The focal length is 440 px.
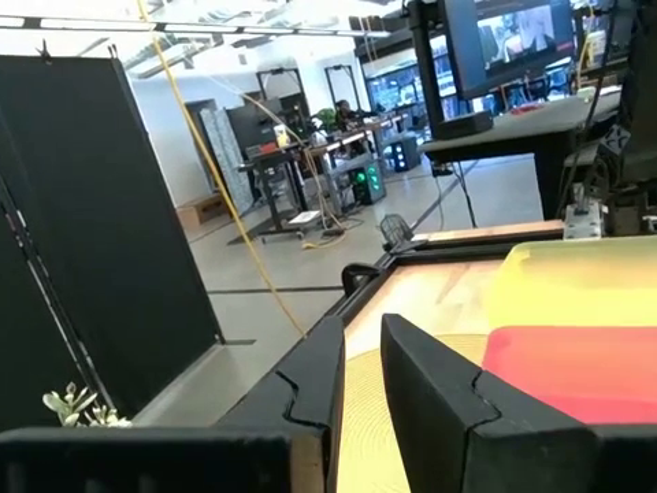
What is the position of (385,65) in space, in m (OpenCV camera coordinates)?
(0.674, -2.169, 5.331)

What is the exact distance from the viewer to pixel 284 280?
3.616 meters

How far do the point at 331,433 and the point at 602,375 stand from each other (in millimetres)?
398

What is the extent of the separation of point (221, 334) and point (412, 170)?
3.497m

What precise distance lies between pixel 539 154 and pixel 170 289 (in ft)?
6.978

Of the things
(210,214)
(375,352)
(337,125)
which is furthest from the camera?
(210,214)

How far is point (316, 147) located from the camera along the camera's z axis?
473.5 centimetres

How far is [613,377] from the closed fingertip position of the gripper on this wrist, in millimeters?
364

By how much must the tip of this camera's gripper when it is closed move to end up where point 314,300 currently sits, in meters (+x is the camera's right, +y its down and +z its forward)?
(-0.111, 0.357, 2.984)

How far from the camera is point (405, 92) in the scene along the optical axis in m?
5.287

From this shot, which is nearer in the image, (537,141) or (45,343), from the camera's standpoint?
(537,141)

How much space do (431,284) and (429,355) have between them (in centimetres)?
65.5

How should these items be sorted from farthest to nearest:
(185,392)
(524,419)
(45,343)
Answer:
(185,392)
(45,343)
(524,419)

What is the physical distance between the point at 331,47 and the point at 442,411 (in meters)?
5.929

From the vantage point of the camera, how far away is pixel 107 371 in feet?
6.978

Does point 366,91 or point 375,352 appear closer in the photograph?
point 375,352

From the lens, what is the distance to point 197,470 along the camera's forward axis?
3.5 centimetres

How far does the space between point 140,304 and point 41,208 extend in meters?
0.691

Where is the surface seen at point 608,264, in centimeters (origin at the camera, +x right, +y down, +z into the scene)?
(34.0, 2.2, 54.3)

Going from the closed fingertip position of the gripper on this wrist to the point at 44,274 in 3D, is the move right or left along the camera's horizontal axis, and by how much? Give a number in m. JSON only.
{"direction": "left", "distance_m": 1.266}

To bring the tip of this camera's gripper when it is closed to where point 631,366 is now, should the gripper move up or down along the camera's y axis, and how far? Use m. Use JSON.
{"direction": "down", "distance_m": 0.078}

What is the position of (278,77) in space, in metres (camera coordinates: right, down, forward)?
(-0.617, -2.069, 5.424)

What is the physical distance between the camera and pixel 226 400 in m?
2.212

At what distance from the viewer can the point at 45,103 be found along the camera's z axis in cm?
203.6

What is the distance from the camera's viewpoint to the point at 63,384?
6.299 ft

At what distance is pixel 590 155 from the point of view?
67.5 cm

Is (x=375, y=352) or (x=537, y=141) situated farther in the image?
(x=537, y=141)
